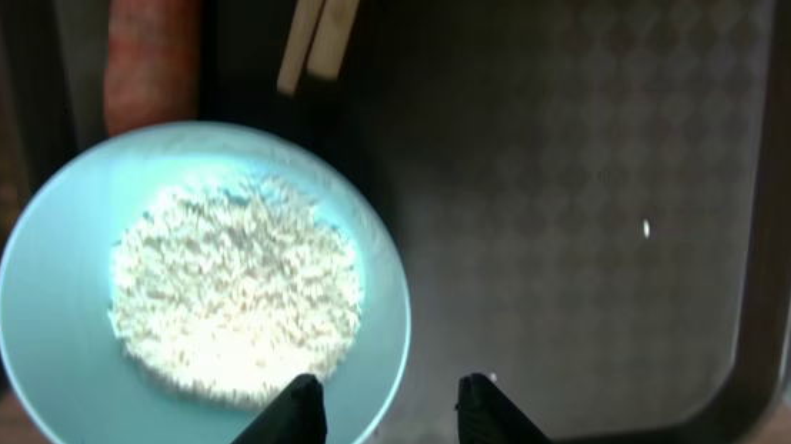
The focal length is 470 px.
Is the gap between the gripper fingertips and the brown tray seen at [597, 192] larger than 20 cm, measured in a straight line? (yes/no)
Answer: no
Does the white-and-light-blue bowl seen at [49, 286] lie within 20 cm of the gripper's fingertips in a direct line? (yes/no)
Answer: yes
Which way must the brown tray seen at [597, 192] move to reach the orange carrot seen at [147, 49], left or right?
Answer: left
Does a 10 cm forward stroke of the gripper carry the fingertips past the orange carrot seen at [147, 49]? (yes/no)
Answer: yes
